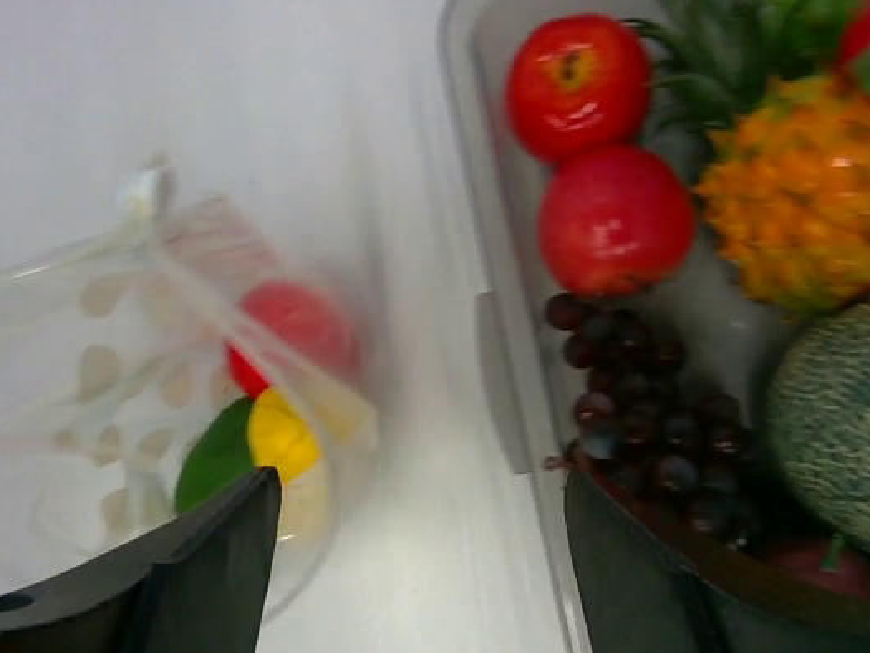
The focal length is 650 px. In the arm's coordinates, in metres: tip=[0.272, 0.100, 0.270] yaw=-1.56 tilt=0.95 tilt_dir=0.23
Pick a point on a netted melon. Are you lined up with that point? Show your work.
Netted melon: pixel (869, 416)
Spot straight below the gripper: (529, 454)
Offset right in the image ≈ 0.136 m
Offset up in the image ≈ 0.016 m
Image right, in the arm's axes = (cos(yaw), sin(yaw)) = (cos(-1.56), sin(-1.56)) = (0.011, -1.000)
Image up, in the arm's axes = (-sin(yaw), cos(yaw)) = (1.000, 0.011)
Move = offset right · image right + offset up · image up = 0.136 · (0.011, -1.000) + 0.016 · (1.000, 0.011) = (0.017, -0.136) m
Goal = tip + move = (0.272, 0.100) + (0.017, -0.136) = (0.289, -0.036) m
Length of the move = √(0.017² + (-0.136)²) = 0.137 m
Lined up (within 0.02 m)? 0.137 ≥ 0.02, so no
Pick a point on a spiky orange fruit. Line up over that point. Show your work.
Spiky orange fruit: pixel (821, 196)
Spot straight below the gripper: (529, 454)
Offset right in the image ≈ 0.125 m
Offset up in the image ≈ 0.108 m
Image right, in the arm's axes = (cos(yaw), sin(yaw)) = (cos(-1.56), sin(-1.56)) = (0.011, -1.000)
Image up, in the arm's axes = (-sin(yaw), cos(yaw)) = (1.000, 0.011)
Move = offset right · image right + offset up · image up = 0.125 · (0.011, -1.000) + 0.108 · (1.000, 0.011) = (0.109, -0.124) m
Goal = tip + move = (0.272, 0.100) + (0.109, -0.124) = (0.381, -0.024) m
Length of the move = √(0.109² + (-0.124)²) = 0.165 m
Lined up before the move (within 0.02 m)? 0.165 ≥ 0.02, so no
